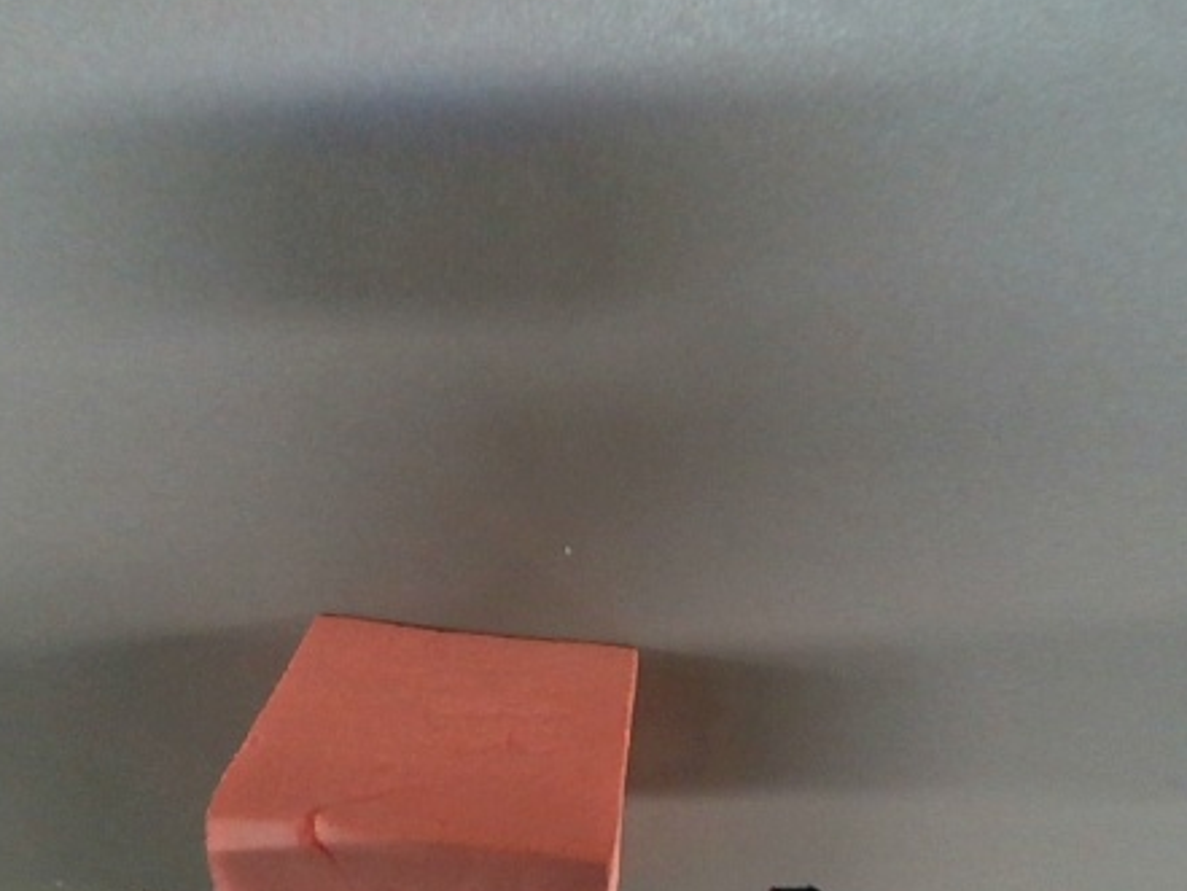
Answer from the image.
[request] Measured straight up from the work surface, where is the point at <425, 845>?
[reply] 0.050 metres
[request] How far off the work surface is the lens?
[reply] 0.161 metres
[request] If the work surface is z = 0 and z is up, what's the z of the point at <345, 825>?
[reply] 0.049 metres
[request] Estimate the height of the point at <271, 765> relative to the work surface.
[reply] 0.038 metres
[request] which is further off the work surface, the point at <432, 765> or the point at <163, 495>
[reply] the point at <432, 765>
